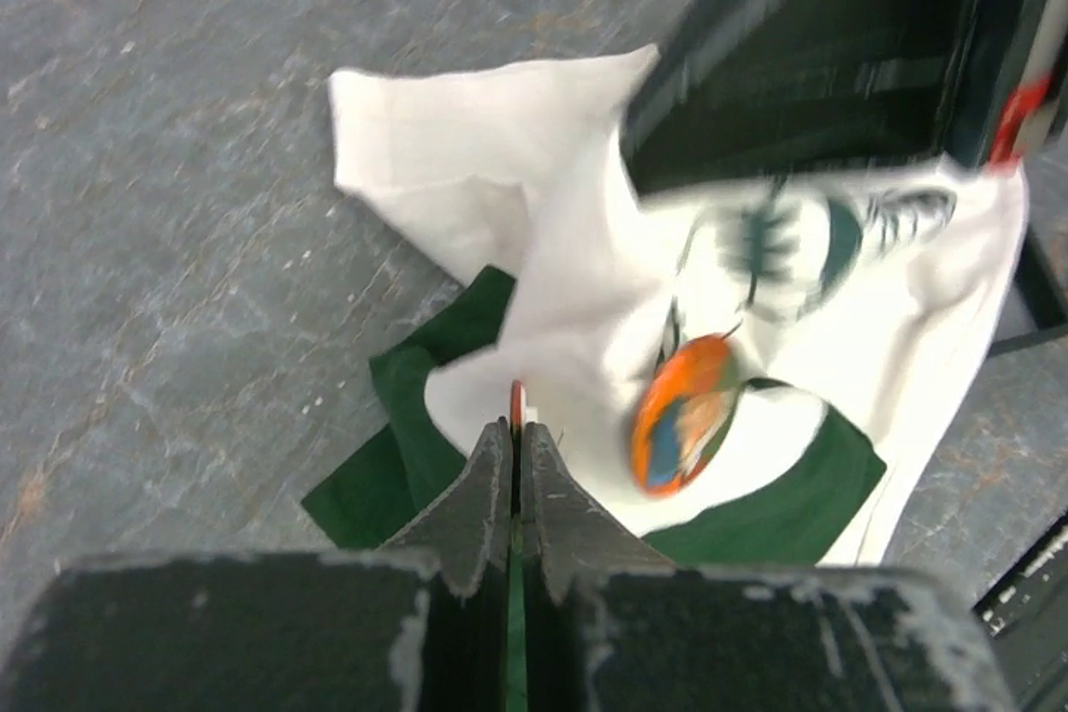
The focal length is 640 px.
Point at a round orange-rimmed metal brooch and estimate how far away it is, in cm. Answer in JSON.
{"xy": [686, 411], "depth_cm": 15.3}
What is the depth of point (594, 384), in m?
0.148
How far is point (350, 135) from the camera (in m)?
0.345
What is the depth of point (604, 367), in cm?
14.4
